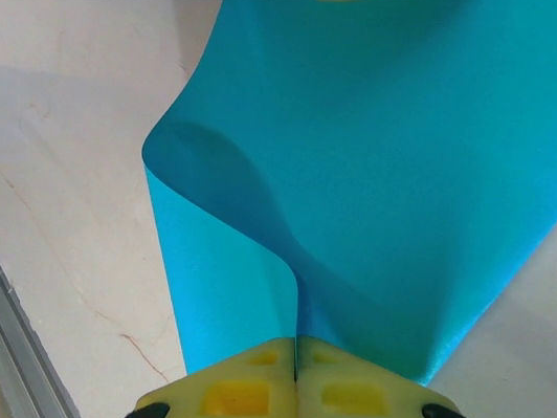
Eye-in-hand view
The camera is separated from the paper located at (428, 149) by 8.0 cm.
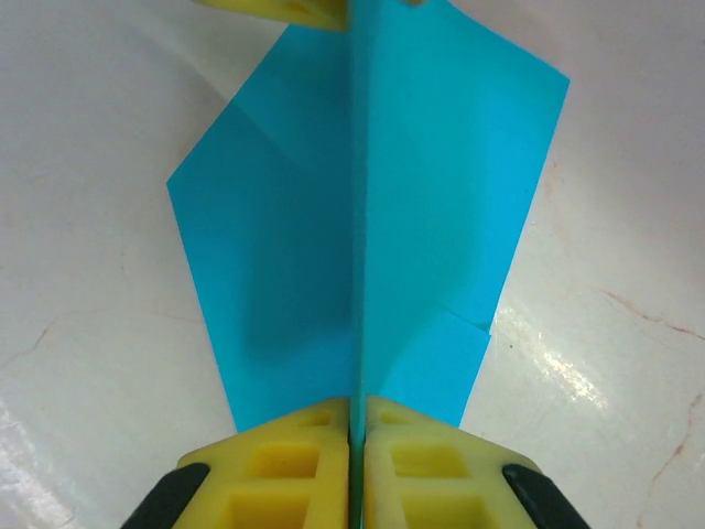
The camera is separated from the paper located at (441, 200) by 12.8 cm.
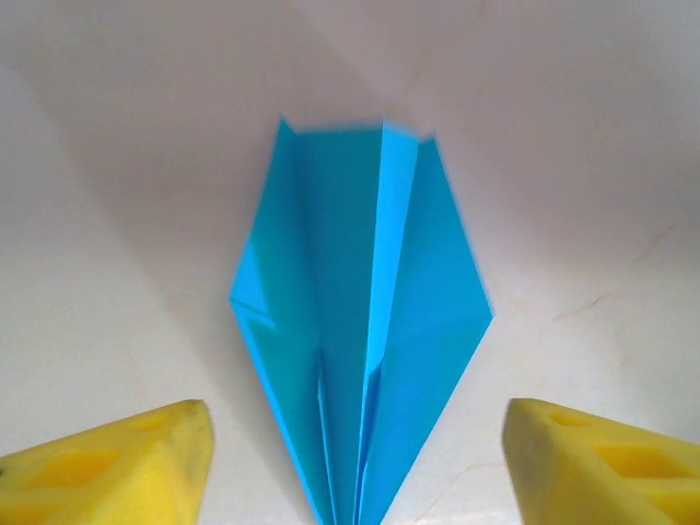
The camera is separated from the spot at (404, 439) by 18.8 cm.
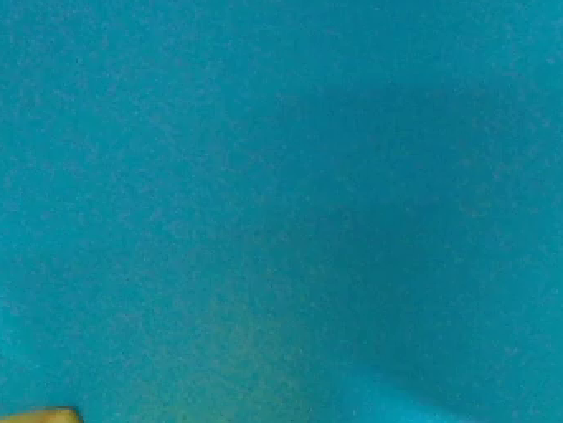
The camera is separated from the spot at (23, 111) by 8.2 cm.
